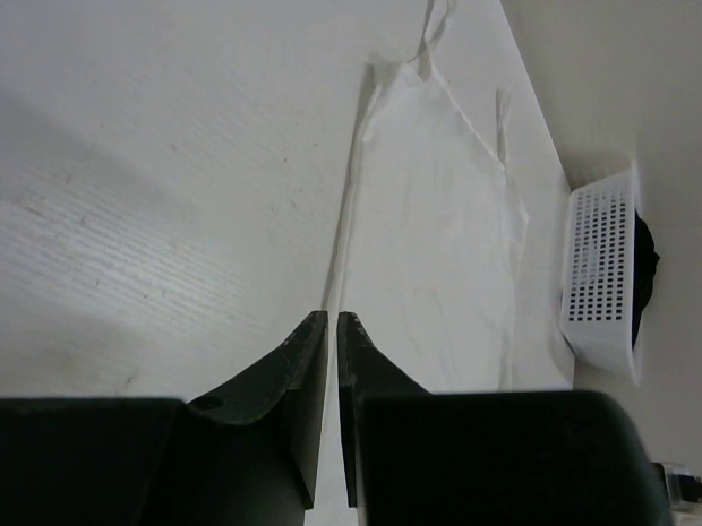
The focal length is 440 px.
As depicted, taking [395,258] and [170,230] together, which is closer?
[170,230]

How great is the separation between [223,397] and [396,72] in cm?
31.6

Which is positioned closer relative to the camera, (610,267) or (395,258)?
(395,258)

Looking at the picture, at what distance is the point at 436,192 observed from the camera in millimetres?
384

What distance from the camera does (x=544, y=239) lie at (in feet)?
2.17

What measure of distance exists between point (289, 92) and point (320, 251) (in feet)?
0.30

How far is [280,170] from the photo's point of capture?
23.8 cm

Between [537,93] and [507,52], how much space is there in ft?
0.58

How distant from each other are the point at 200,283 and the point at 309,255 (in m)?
0.07

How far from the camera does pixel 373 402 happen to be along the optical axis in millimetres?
40

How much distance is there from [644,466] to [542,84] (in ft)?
2.47

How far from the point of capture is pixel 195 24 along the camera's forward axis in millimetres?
198

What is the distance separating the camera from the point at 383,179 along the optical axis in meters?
0.32

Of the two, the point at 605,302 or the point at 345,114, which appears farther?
the point at 605,302

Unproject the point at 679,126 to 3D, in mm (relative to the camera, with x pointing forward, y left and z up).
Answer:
(673, -498, 207)

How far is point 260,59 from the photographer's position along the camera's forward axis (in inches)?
9.01

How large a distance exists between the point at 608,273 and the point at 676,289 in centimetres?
26.2

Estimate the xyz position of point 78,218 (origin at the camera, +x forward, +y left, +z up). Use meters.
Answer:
(0.157, 0.099, 0.016)

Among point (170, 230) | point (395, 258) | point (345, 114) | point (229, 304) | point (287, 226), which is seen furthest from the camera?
point (395, 258)

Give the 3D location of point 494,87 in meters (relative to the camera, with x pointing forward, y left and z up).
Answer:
(0.506, -0.163, 0.200)

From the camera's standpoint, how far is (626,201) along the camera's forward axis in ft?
2.38

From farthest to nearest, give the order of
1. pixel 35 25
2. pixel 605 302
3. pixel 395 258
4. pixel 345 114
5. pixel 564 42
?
pixel 605 302 → pixel 564 42 → pixel 395 258 → pixel 345 114 → pixel 35 25

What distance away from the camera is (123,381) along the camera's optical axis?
16.8 centimetres
